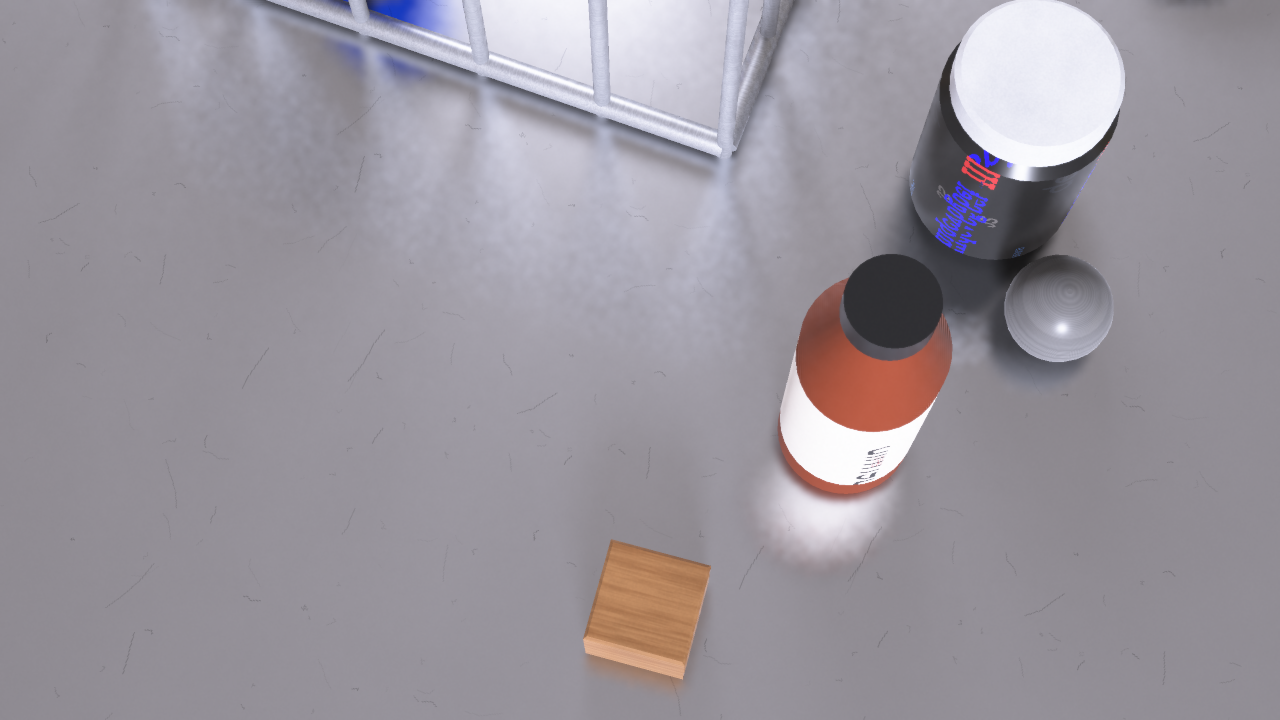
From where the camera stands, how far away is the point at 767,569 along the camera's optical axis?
727 millimetres

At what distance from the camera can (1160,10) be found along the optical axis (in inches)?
31.15

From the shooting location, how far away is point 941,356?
627 millimetres

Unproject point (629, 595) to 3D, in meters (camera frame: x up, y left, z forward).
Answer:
(-0.082, 0.004, 0.688)

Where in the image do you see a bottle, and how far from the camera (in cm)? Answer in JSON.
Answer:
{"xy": [865, 375], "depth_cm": 61.6}

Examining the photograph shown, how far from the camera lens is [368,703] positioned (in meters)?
0.713

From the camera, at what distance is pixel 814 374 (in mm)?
633

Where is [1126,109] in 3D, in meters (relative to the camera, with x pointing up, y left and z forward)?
(0.099, -0.192, 0.779)

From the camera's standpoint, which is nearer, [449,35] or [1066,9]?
[1066,9]

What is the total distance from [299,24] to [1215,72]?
0.364m

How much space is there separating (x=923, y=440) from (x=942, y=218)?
8.3cm

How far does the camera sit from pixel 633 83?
30.81 inches

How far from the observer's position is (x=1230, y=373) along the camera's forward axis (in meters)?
0.748

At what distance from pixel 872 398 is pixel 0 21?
397 millimetres

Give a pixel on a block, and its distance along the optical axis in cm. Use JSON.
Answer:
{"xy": [646, 609], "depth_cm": 68.6}

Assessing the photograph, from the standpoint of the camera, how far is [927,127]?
716 millimetres

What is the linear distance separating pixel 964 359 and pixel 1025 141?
0.115 metres

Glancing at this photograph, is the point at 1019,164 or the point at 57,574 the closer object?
the point at 1019,164
